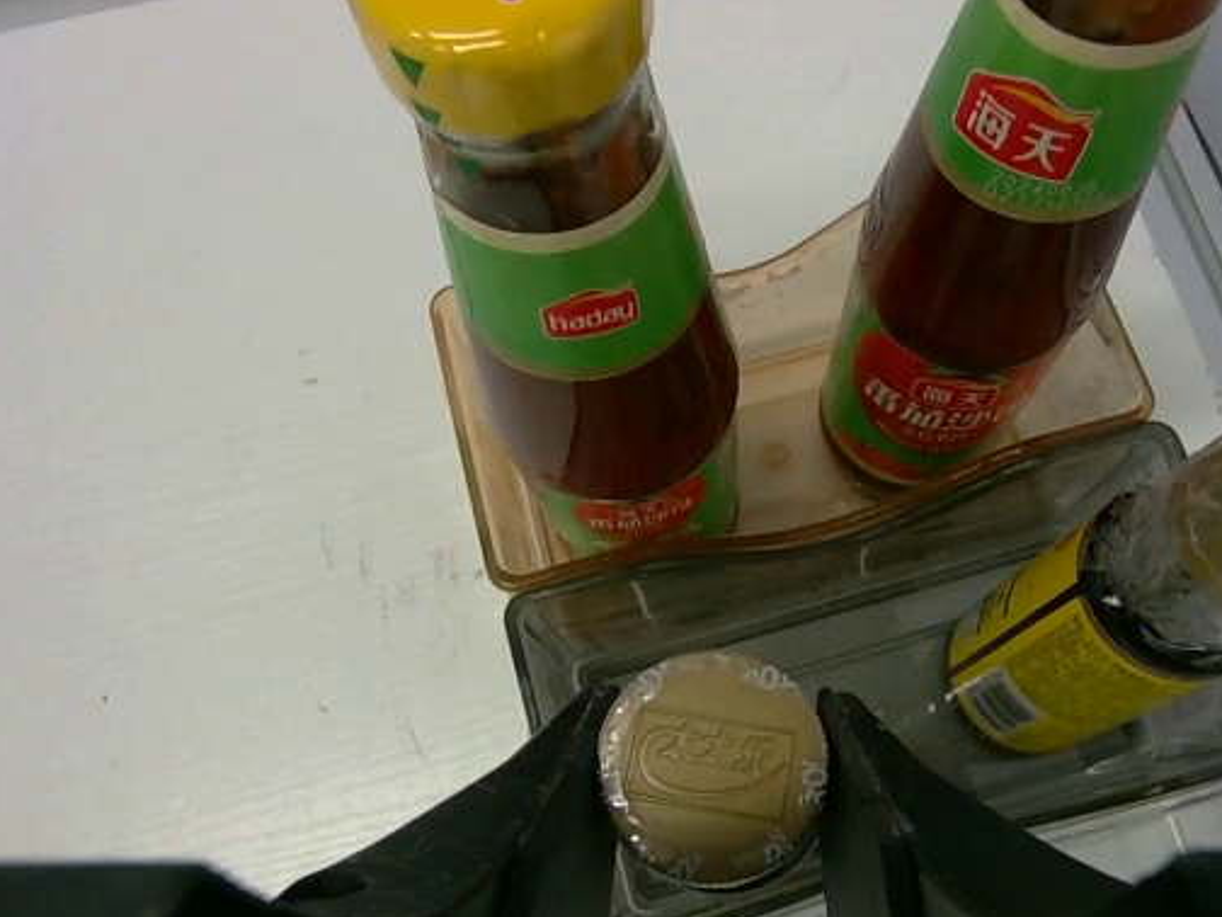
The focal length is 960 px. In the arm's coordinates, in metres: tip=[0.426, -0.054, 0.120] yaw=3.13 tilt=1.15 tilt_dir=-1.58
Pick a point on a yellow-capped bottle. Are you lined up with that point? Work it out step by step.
Yellow-capped bottle: pixel (604, 350)
Spot straight below the gripper: (716, 709)
Gap right in the picture ≈ -0.017 m
Gap up in the picture ≈ 0.052 m
Picture right, in the arm's axes = (cos(yaw), sin(yaw)) = (cos(3.13), sin(3.13)) = (-1.000, 0.012)
Picture up, in the arm's axes = (-sin(yaw), cos(yaw)) = (-0.012, -1.000)
Move = gap right · picture right + gap up · picture up = -0.017 · (-1.000, 0.012) + 0.052 · (-0.012, -1.000) = (0.016, -0.052) m
Target = tip + move = (0.426, -0.054) + (0.016, -0.052) = (0.442, -0.106) m
Distance to move = √(0.016² + (-0.052)²) = 0.054 m
Lined up (within 0.02 m)? 0.054 ≥ 0.02, so no
